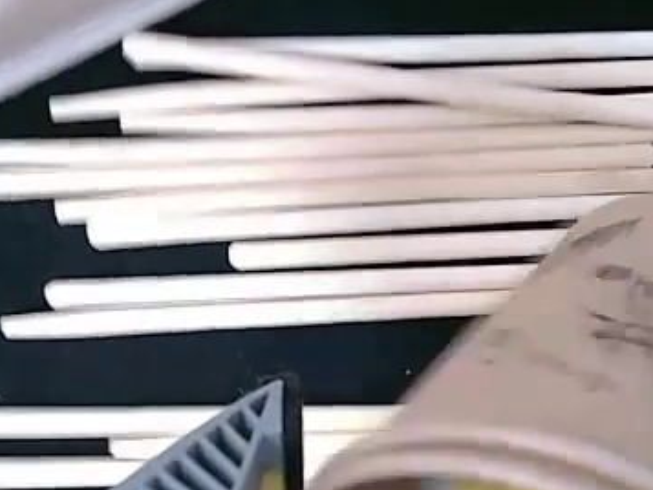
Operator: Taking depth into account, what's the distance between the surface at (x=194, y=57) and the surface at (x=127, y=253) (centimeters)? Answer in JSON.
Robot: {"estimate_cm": 4.6}
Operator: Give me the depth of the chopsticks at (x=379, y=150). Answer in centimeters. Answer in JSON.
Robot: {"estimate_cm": 18.6}
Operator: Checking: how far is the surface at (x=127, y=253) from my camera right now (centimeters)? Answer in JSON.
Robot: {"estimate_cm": 18.8}
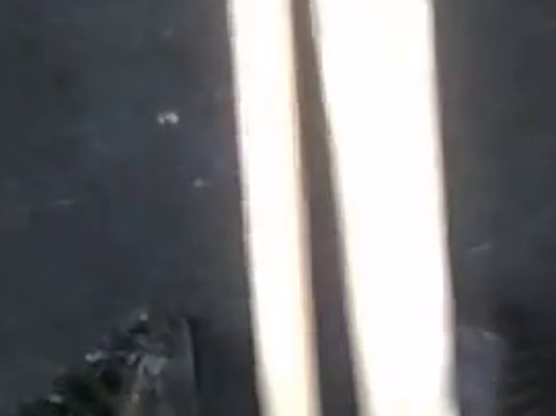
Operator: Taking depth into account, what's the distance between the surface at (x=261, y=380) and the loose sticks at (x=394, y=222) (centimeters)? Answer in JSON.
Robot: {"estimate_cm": 2.9}
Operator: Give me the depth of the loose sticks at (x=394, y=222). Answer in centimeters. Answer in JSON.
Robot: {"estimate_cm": 11.9}
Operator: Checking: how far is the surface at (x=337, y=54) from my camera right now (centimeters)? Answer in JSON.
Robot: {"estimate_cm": 11.0}
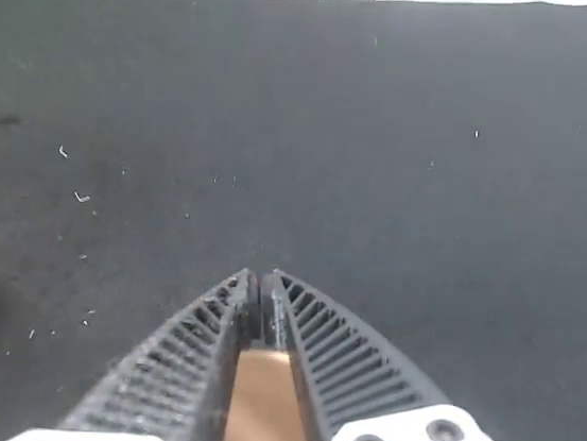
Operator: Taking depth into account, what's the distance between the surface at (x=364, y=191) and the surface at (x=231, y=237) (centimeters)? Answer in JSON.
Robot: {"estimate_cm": 8.0}
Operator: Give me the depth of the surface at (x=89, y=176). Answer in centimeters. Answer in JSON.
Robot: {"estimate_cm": 25.2}
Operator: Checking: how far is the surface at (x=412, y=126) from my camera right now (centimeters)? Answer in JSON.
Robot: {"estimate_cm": 30.2}
